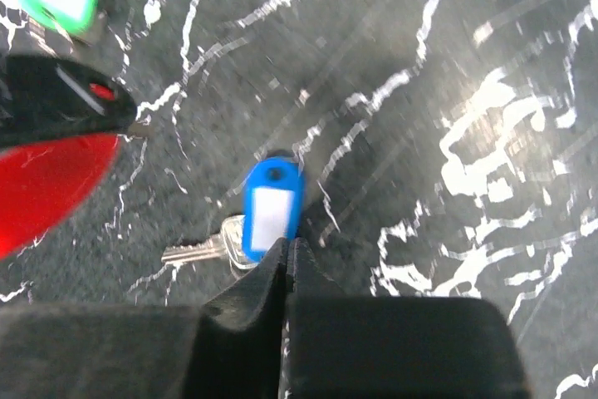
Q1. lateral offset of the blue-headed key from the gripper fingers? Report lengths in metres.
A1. left 0.007 meters

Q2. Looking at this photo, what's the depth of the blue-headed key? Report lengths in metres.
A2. 0.145 meters

